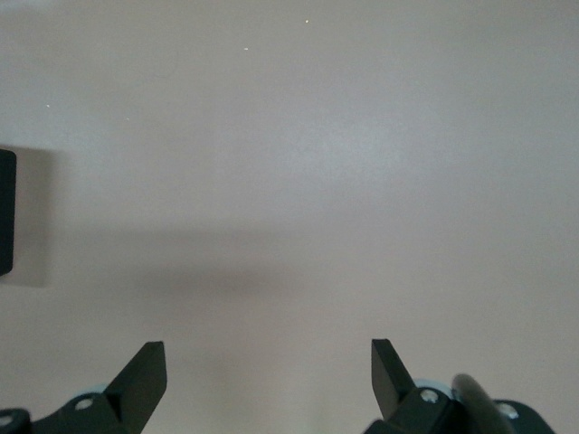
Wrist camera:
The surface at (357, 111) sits 61.1 centimetres from the camera.
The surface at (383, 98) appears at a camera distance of 60.7 centimetres.
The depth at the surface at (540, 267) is 63.9 centimetres.
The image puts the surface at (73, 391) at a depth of 67.2 centimetres.
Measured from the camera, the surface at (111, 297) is 65.1 centimetres away.
